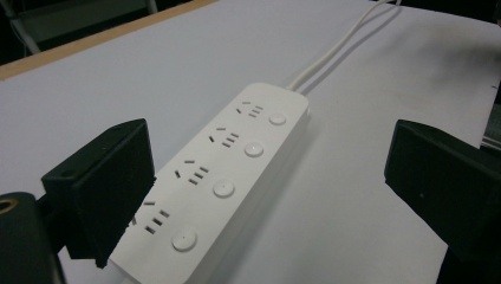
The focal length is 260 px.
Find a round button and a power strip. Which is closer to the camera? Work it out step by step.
Round button: at (183, 239), depth ≈ 15.1 cm
Power strip: at (207, 192), depth ≈ 17.5 cm
Depths: 15.1 < 17.5
Closer: round button
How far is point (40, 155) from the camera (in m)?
0.247
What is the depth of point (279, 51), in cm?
38.6
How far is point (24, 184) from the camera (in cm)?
22.2
